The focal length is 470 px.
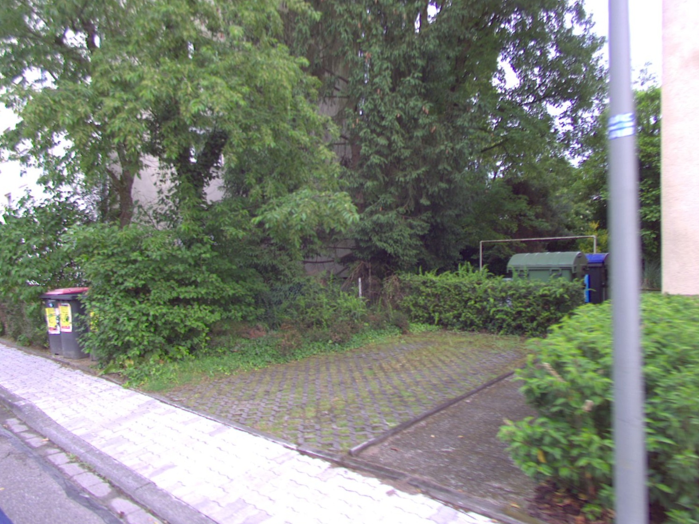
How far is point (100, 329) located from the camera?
19.7ft

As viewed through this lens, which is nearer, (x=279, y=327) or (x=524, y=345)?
(x=524, y=345)

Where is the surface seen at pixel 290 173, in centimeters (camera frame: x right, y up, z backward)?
(-105, 152, -828)

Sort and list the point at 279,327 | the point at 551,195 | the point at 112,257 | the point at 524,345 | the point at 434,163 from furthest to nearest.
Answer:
the point at 551,195 > the point at 434,163 > the point at 279,327 > the point at 524,345 > the point at 112,257

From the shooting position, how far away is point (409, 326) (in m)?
9.14

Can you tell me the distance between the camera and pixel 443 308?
973 cm

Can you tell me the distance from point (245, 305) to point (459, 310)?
418 cm

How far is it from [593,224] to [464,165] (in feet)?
53.2

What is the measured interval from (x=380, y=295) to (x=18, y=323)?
7.23 metres

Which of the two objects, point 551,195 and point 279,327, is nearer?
point 279,327

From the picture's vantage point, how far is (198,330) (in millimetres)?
6695

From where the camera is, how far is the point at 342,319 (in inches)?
329

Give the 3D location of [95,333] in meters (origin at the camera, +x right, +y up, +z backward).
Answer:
(-3.44, -0.93, -6.26)

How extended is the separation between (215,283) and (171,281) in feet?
2.02

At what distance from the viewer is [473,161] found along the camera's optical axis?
35.1 ft

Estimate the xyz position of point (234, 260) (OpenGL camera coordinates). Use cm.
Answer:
(-186, 2, -752)

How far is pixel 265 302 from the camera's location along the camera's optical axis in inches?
330

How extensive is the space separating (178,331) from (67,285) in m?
2.82

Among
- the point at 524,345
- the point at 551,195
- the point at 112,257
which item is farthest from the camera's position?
the point at 551,195

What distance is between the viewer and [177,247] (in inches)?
269

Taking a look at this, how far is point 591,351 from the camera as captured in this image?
22.0ft

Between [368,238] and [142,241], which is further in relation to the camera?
[368,238]

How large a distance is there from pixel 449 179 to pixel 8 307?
936cm
